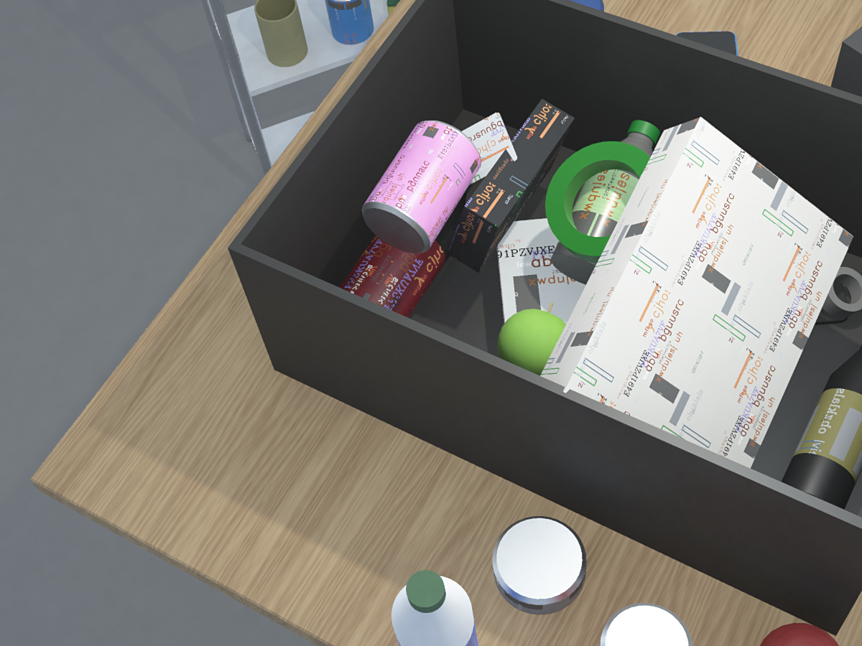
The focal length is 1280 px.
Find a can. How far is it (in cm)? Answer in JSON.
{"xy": [422, 186], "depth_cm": 118.4}
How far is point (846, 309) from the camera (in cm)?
127.1
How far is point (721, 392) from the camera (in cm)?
109.7
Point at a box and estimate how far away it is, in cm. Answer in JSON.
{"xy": [702, 296], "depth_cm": 109.6}
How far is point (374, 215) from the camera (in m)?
1.199
